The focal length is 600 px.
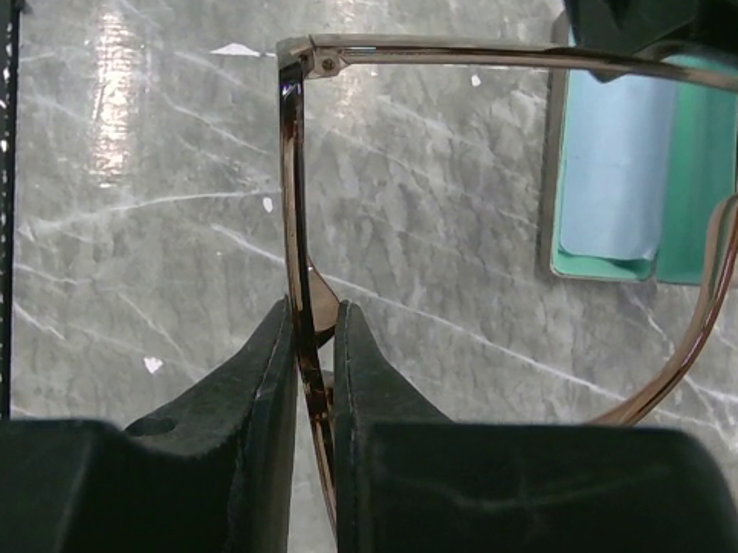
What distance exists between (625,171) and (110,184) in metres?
0.29

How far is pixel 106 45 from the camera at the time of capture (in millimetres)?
312

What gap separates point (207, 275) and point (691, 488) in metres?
0.31

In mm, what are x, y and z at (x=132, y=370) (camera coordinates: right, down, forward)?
(-127, 50, 318)

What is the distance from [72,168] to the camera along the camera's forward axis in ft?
1.02

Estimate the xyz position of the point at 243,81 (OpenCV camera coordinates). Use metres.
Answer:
(-0.070, -0.108, 0.326)

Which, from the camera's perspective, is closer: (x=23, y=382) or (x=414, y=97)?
(x=23, y=382)

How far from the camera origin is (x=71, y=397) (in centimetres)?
31.3

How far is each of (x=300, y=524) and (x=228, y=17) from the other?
11.23 inches

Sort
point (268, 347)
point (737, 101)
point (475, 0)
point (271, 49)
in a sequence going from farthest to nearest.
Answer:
point (475, 0) > point (271, 49) > point (737, 101) > point (268, 347)

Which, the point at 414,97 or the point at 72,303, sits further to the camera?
the point at 414,97

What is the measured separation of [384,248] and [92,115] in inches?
6.90

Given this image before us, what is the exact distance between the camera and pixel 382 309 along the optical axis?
0.34 m

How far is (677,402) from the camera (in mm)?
383

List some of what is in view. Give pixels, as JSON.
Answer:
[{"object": "sunglasses", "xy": [292, 158]}]

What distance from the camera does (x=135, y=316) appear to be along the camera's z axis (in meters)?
0.32

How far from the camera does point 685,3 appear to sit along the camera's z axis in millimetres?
110

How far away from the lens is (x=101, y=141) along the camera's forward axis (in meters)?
0.31
